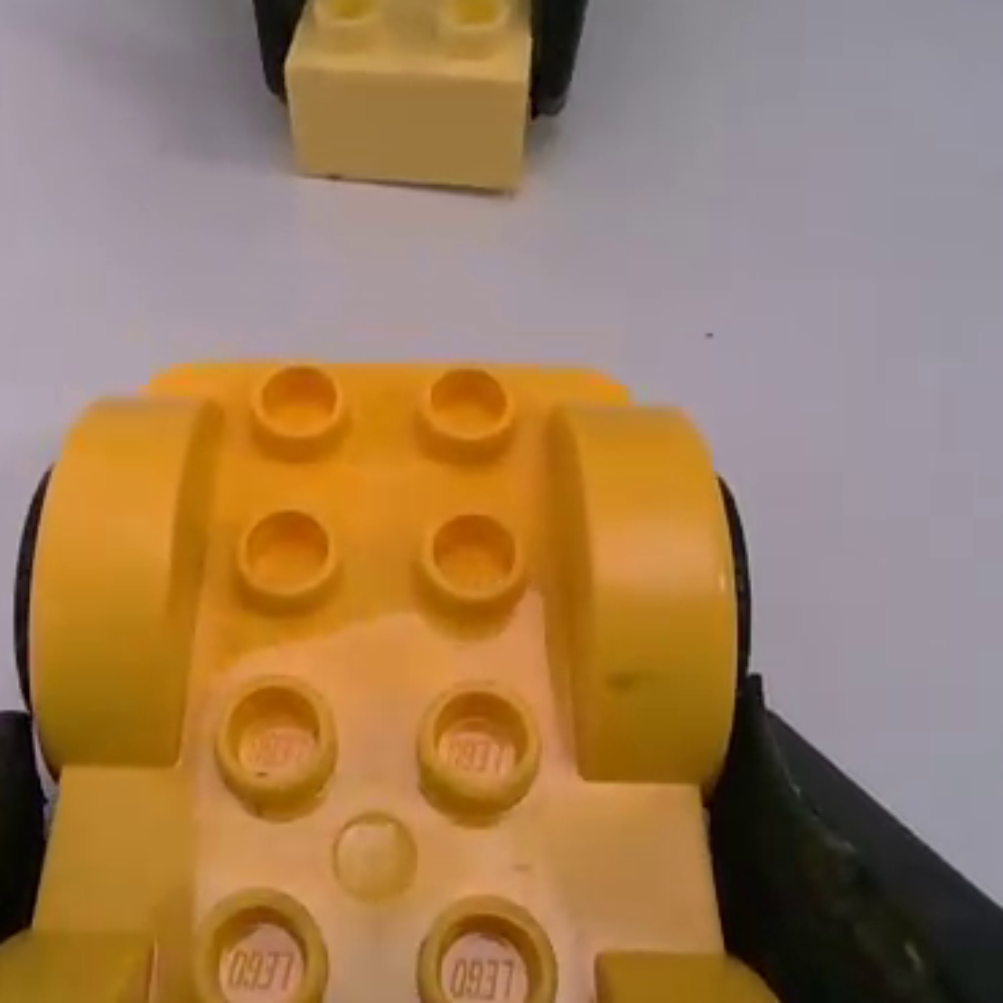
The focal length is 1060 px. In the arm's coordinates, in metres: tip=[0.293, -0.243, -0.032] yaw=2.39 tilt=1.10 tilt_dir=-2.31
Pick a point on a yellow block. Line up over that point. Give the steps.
Yellow block: pixel (410, 58)
Spot straight below the gripper: (351, 779)
Error right in the image: about 0.009 m
Error up in the image: about 0.089 m
Image right, in the arm's axes = (cos(yaw), sin(yaw)) = (cos(2.39), sin(2.39)) = (-0.731, 0.683)
Image up, in the arm's axes = (-sin(yaw), cos(yaw)) = (-0.683, -0.731)
Move = error right * image right + error up * image up = 0.009 * (-0.731, 0.683) + 0.089 * (-0.683, -0.731) = (-0.067, -0.059) m
Goal = tip + move = (0.293, -0.243) + (-0.067, -0.059) = (0.226, -0.302) m
Distance to move = sqrt((-0.067)^2 + (-0.059)^2) = 0.089 m
Lined up already (within 0.02 m)? 0.089 >= 0.02, so no
